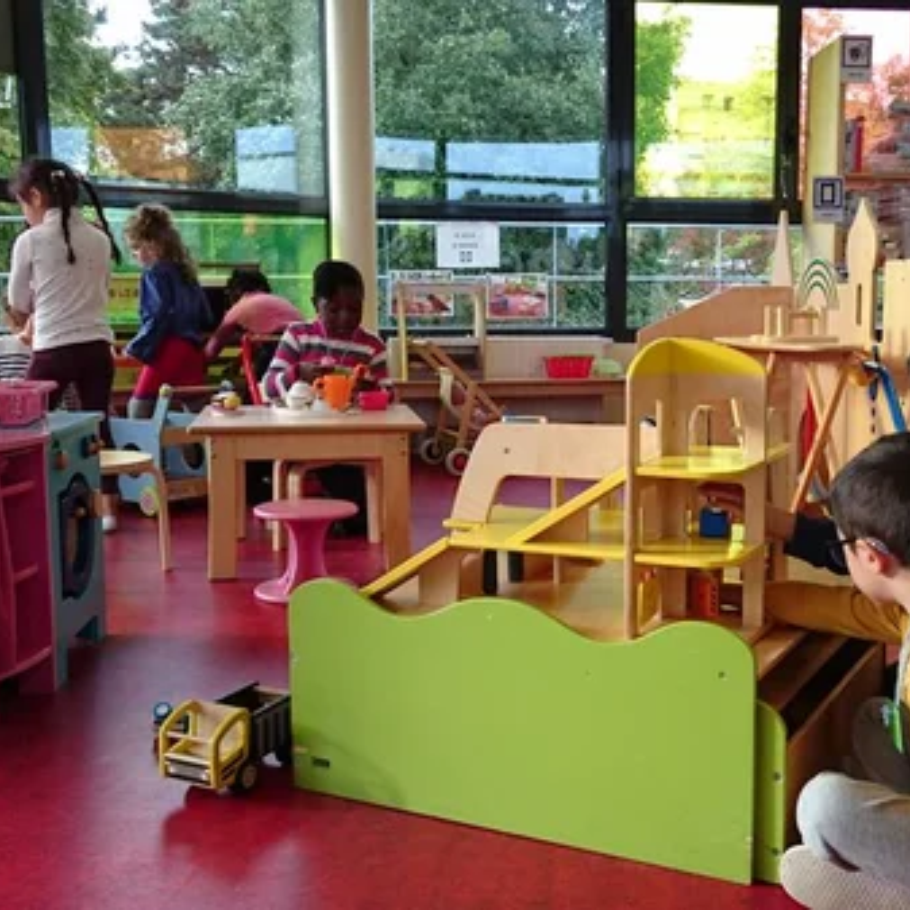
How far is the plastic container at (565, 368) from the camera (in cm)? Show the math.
Edges: (543, 366), (593, 366)
Real span ≈ 29.1 cm
Span in the image = 593 - 543 = 50 px
Focal length ≈ 1220 px
Depth = focal length * real span / span in the image = 1220 * 29.1 / 50 = 710.0 cm
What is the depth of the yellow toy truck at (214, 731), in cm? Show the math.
Edges: (154, 739), (292, 739)
Real span ≈ 27.3 cm
Span in the image = 292 - 154 = 138 px
Depth = focal length * real span / span in the image = 1220 * 27.3 / 138 = 241.3 cm
